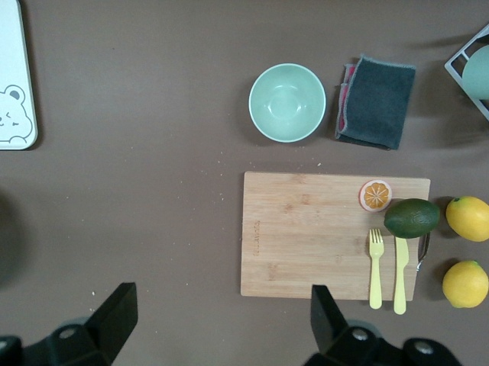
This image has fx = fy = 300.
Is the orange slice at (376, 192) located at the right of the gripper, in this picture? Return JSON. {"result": true}
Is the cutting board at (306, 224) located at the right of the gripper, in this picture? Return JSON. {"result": true}
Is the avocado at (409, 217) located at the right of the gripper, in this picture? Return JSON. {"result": true}
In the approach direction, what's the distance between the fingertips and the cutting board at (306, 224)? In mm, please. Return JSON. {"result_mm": 366}
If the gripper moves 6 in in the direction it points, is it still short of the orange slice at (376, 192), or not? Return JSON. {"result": true}
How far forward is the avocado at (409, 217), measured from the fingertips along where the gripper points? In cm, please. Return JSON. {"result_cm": 30.2}
